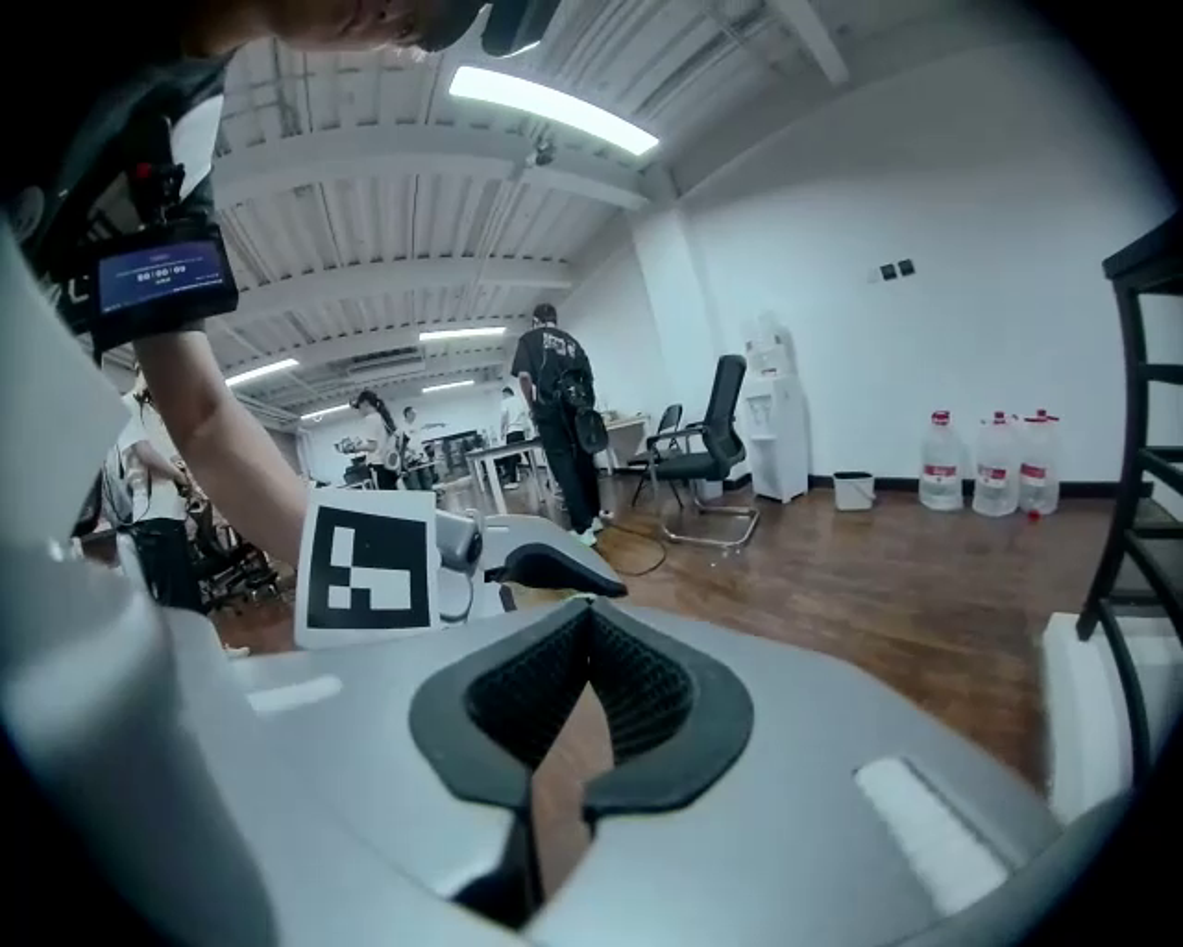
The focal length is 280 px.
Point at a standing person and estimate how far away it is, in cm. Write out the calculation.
Position in the image: (555, 418)
Endpoints: (540, 435), (598, 413)
Apparent size = sqrt((598 - 540)**2 + (435 - 413)**2) = 62 px
Real size ~ 39.0 cm
Depth = focal length * real size / apparent size = 280 * 39.0 / 62 = 176.1 cm
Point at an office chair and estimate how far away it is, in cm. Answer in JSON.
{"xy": [708, 444], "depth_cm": 124.8}
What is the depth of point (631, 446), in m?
3.264
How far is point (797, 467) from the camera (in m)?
1.601
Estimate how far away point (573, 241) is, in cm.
262.1
